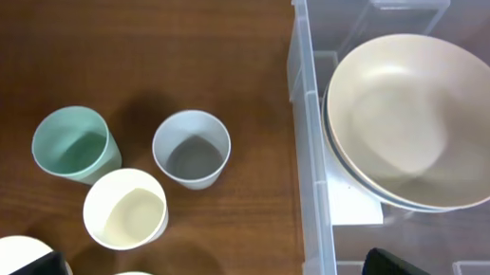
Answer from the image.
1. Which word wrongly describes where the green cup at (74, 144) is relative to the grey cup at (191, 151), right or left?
right
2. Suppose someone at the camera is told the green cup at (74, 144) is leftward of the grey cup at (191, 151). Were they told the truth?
yes
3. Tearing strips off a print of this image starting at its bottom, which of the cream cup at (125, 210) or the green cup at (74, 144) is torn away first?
the cream cup
